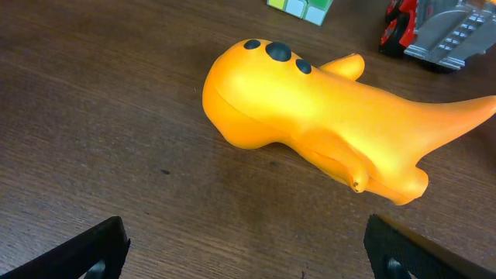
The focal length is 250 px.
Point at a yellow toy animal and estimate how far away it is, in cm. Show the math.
Position in the image: (362, 132)
Edge pixels: (207, 78), (437, 147)
Span in the image = √((437 - 207)² + (147 - 78)²) = 240 px
True span ≈ 12.9 cm
Distance = focal length × true span / span in the image = 250 × 12.9 / 240 = 13.4 cm
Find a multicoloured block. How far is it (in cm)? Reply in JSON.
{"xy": [314, 12], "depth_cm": 22.9}
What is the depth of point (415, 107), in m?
0.135
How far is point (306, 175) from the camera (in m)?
0.179
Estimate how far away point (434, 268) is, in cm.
6.2
